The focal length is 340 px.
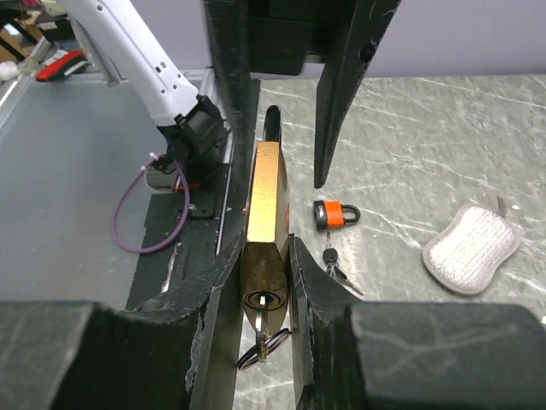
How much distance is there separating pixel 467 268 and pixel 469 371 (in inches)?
19.91

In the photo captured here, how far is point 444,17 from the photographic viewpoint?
643 mm

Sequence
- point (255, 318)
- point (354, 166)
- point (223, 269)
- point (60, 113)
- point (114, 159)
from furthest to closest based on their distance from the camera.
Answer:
point (60, 113)
point (114, 159)
point (354, 166)
point (255, 318)
point (223, 269)

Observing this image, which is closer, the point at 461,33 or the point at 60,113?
the point at 461,33

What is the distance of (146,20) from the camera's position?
0.682 metres

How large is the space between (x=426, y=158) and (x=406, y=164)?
40mm

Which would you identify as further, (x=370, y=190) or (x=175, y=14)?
(x=175, y=14)

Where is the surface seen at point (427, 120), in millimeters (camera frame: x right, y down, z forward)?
(286, -158, 642)

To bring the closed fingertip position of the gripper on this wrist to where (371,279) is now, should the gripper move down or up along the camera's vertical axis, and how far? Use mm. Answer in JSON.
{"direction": "down", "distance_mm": 92}

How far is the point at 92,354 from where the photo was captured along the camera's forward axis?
3.7 cm

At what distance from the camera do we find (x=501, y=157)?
58.5 centimetres

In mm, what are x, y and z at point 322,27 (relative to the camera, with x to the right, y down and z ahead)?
(24, -97, 186)

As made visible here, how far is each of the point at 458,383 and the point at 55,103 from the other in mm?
903

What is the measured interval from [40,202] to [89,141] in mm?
151

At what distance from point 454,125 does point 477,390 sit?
0.700 meters

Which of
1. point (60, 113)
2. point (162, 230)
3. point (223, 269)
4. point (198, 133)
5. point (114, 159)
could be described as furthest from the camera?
point (60, 113)

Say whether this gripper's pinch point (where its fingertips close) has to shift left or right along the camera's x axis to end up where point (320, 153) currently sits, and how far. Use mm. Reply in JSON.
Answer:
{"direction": "right", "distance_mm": 30}

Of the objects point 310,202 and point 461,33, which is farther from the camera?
point 461,33

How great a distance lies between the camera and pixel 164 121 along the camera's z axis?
47.4cm

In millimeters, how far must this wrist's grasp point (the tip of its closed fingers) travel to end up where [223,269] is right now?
47

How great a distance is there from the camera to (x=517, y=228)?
0.510 meters

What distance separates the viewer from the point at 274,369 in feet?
1.398

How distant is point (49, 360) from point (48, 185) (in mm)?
706

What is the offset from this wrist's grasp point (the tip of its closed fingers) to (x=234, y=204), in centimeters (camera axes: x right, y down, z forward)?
(-7.1, -1.6, 42.2)

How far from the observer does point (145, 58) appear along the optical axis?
42.2 centimetres

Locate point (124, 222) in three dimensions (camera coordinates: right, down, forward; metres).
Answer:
(-0.257, 0.032, 0.555)

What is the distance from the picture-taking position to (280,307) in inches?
5.01
